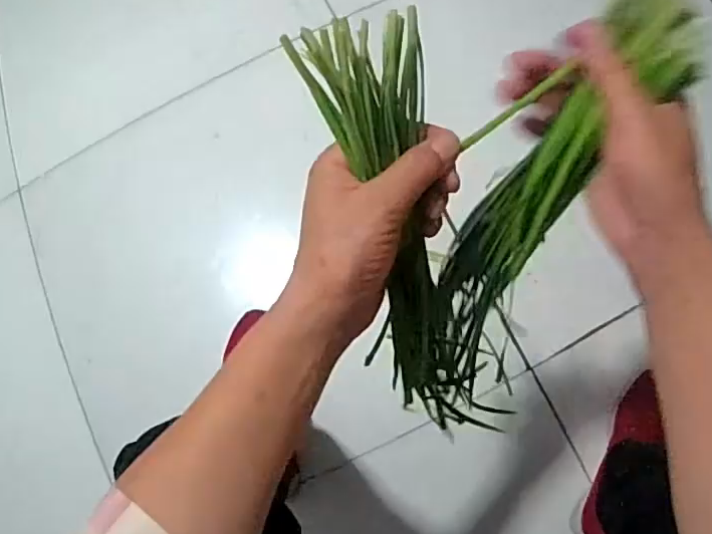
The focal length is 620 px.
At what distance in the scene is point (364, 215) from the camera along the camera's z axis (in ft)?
1.00

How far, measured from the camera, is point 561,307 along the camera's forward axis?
774 mm

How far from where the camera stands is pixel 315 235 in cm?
31.4

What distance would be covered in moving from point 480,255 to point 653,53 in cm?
16.0

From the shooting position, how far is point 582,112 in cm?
30.5

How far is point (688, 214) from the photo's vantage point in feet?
0.89

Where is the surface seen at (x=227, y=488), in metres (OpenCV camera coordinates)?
(-0.064, 0.110, 0.288)

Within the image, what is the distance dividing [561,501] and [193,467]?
0.60 m

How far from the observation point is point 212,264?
2.906ft

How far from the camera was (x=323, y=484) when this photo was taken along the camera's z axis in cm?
78.6

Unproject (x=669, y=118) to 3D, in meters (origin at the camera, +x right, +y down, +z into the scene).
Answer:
(0.158, -0.074, 0.277)

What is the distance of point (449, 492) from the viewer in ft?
2.47

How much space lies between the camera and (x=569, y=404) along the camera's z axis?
752mm

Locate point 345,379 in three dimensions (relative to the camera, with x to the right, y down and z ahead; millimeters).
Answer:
(-15, 147, 796)
